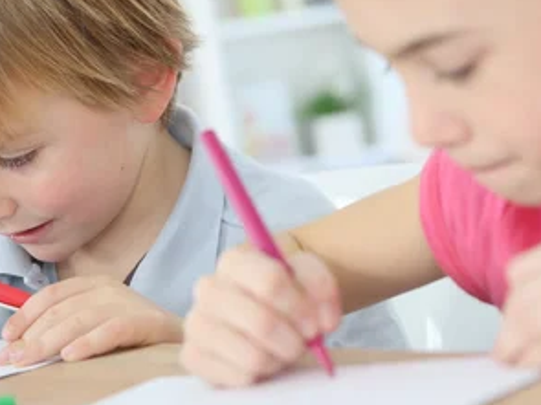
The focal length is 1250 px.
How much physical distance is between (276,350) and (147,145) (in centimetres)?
60

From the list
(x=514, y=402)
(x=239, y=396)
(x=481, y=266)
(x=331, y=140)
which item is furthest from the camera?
(x=331, y=140)

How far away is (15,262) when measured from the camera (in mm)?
1265

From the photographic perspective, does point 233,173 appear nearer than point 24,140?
Yes

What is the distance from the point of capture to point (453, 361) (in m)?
0.65

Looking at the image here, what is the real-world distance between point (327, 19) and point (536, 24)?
295cm

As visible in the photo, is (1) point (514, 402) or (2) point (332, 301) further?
(2) point (332, 301)

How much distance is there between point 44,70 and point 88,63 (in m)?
0.04

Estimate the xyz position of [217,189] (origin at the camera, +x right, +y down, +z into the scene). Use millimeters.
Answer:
(-53, -13, 1246)

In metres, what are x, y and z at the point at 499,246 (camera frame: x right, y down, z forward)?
(0.16, 0.03, 0.89)

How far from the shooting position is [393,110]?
11.5ft

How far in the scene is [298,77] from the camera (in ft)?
12.0

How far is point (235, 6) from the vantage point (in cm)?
362

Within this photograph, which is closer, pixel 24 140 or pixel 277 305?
pixel 277 305

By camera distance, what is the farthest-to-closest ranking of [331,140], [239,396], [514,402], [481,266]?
[331,140]
[481,266]
[239,396]
[514,402]

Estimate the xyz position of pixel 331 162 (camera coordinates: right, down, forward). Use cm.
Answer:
(17, -12, 359)

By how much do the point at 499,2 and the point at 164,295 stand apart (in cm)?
64

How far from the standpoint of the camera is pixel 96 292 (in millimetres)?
930

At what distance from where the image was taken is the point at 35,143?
109 cm

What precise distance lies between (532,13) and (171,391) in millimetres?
283

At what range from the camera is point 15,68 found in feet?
3.57

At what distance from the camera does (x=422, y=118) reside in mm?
670

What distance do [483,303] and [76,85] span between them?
40 cm
